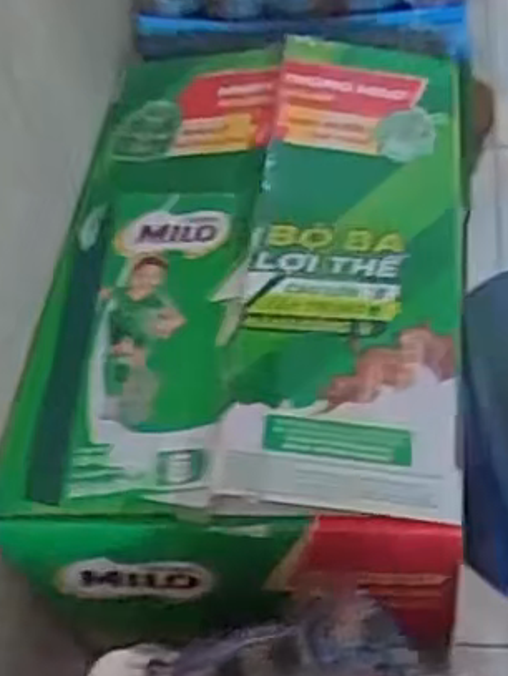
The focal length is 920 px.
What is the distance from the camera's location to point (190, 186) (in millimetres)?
631

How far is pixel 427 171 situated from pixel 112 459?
11.45 inches

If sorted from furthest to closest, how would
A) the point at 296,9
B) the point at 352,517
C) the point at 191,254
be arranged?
the point at 296,9 → the point at 191,254 → the point at 352,517

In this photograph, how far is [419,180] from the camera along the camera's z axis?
0.621m

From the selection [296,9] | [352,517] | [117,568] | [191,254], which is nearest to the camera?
[352,517]

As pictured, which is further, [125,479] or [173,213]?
[173,213]

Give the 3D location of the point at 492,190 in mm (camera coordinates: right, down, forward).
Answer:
(359, -222, 1382)

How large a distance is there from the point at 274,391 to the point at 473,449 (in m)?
0.154

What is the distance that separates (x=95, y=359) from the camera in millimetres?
542

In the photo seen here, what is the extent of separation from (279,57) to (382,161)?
0.119 metres

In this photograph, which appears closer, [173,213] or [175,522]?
[175,522]

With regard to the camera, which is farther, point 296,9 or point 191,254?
point 296,9

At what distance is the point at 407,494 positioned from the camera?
18.11 inches

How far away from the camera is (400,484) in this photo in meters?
0.465

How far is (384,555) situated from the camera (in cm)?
47.5

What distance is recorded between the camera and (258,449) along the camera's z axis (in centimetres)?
47.3

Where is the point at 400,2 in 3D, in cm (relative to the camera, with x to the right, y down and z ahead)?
(11.1, -25.1, 70.4)

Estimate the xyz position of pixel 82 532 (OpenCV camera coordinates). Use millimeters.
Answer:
(-90, 102, 484)

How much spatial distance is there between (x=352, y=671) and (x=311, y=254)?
0.258 meters

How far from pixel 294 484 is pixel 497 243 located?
3.318ft

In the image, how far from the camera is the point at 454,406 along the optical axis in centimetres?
48.9

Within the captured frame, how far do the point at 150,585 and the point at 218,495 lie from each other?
0.098 m

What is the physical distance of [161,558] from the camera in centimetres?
49.9
